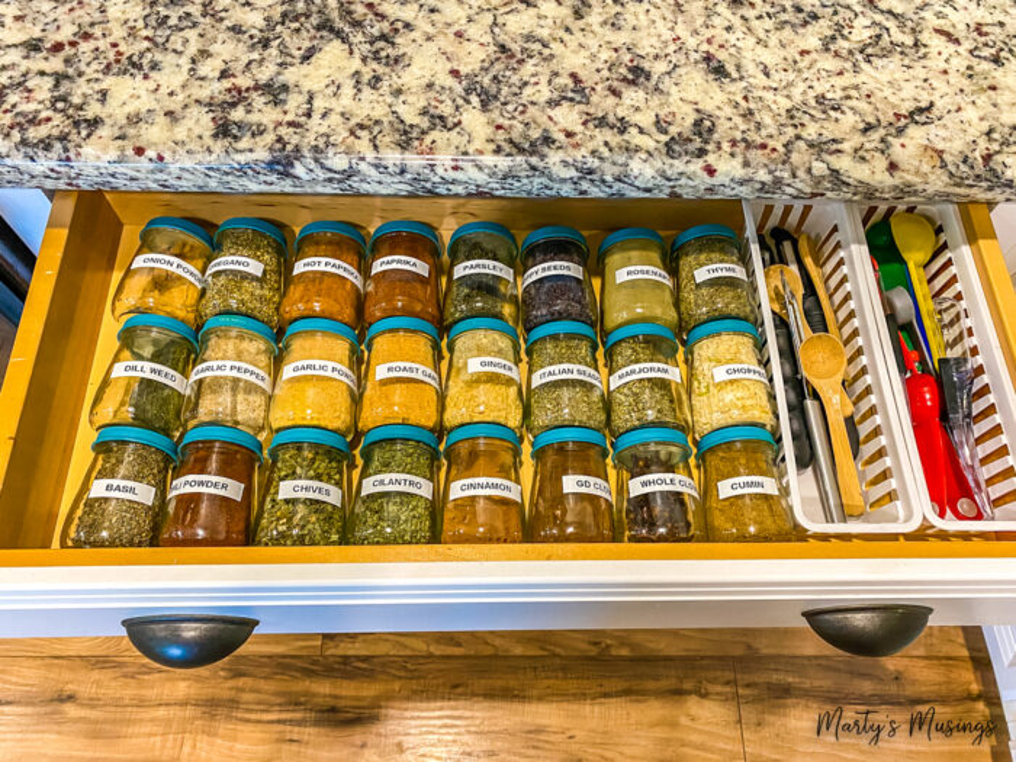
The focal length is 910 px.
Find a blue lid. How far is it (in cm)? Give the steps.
Position in the image: (137, 439)
Endpoints: (99, 431), (176, 446)
Size in pixels = √((176 - 99)² + (446 - 431)²) = 78 px
Actual size ≈ 4.9 cm
Distance = focal length × actual size / size in pixels = 910 × 4.9 / 78 = 57.2 cm
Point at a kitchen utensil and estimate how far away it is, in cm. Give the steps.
Position in the image: (830, 392)
Endpoints: (817, 334), (855, 514)
Size in pixels = √((855 - 817)² + (514 - 334)²) = 184 px
Actual size ≈ 12.3 cm
Distance = focal length × actual size / size in pixels = 910 × 12.3 / 184 = 60.8 cm
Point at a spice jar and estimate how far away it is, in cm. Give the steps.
Position in the image: (231, 375)
Endpoints: (222, 424), (243, 317)
Size in pixels = √((243 - 222)² + (424 - 317)²) = 109 px
Actual size ≈ 7.1 cm
Distance = focal length × actual size / size in pixels = 910 × 7.1 / 109 = 59.3 cm
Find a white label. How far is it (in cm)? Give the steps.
Position in the image: (231, 372)
Endpoints: (192, 370), (270, 379)
Size in pixels = √((270 - 192)² + (379 - 370)²) = 79 px
Actual size ≈ 5.1 cm
Distance = focal length × actual size / size in pixels = 910 × 5.1 / 79 = 58.7 cm
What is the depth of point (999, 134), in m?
0.503
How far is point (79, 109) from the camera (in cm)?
50.1
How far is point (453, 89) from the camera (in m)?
0.509
